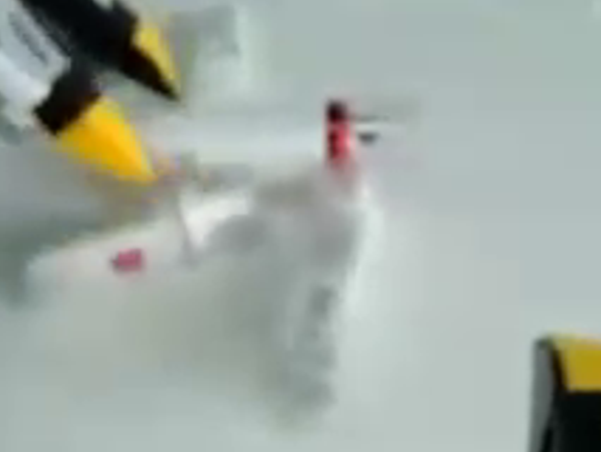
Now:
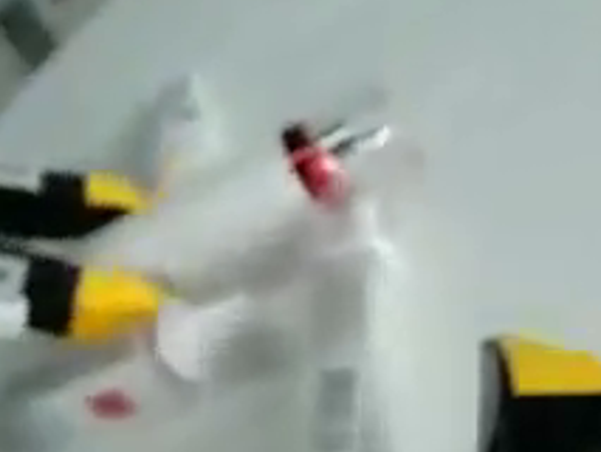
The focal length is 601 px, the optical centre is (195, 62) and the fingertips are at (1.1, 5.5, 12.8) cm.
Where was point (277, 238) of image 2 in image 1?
[293, 176]
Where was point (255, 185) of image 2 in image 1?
[287, 133]
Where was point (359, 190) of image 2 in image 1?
[361, 167]
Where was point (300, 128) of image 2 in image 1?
[341, 105]
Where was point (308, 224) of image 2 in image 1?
[321, 177]
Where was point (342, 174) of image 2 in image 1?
[357, 152]
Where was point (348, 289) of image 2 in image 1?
[344, 234]
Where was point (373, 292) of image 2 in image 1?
[361, 241]
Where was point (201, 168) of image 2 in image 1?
[238, 99]
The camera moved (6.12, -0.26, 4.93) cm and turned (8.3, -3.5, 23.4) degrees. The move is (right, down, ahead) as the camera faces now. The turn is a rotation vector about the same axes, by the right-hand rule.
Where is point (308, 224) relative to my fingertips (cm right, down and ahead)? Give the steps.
In image 1: (321, 177)
Lens distortion: small
With the camera's turn undone = (321, 177) rotated by (-8.3, 3.5, -23.4) degrees = (419, 199)
Disparity in x = 419 − 308 = 111 px
Pixels from centre = 419 − 195 = 224 px
Depth = (focal length × move right − pixels from centre × move ahead) / disparity = (601 × 6.12 − 224 × 4.93) / 111 = (3678.12 − 1104.32) / 111 = 2573.8 / 111 = 23.2 cm
Right of the camera ≈ 4.5 cm
Down from the camera ≈ 6.5 cm
From the fingertips = (right, down, depth) − fingertips = (4.5, 6.5, 23.2) − (1.1, 5.5, 12.8) = (3.4, 1.0, 10.4) cm
Would the fingertips close on that exact spot? no
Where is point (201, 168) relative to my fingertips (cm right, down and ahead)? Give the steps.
In image 1: (238, 99)
Lens distortion: small
With the camera's turn undone = (238, 99) rotated by (-8.3, 3.5, -23.4) degrees = (305, 158)
Disparity in x = 305 − 201 = 104 px
Pixels from centre = 305 − 195 = 110 px
Depth = (focal length × move right − pixels from centre × move ahead) / disparity = (601 × 6.12 − 110 × 4.93) / 104 = (3678.12 − 542.3) / 104 = 3135.82 / 104 = 30.2 cm
Right of the camera = (x − centre x) × depth / focal length = (201 − 195) × 30.2 / 601 = 0.3 cm
Down from the camera = (y − centre y) × depth / focal length = (168 − 62) × 30.2 / 601 = 5.3 cm
From the fingertips = (right, down, depth) − fingertips = (0.3, 5.3, 30.2) − (1.1, 5.5, 12.8) = (-0.8, -0.2, 17.4) cm
Would the fingertips close on that exact spot? no
